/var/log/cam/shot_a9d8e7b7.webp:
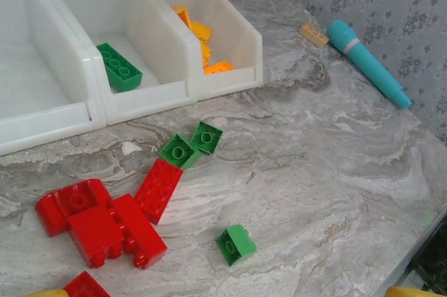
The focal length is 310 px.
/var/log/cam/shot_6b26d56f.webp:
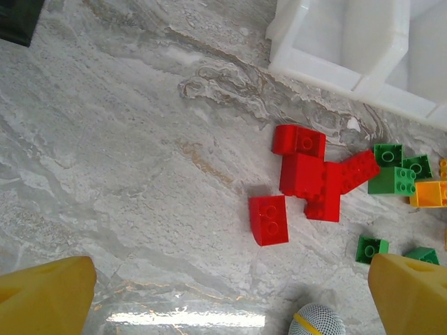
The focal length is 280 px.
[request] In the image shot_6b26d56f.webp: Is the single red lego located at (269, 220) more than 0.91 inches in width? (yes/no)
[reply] Yes.
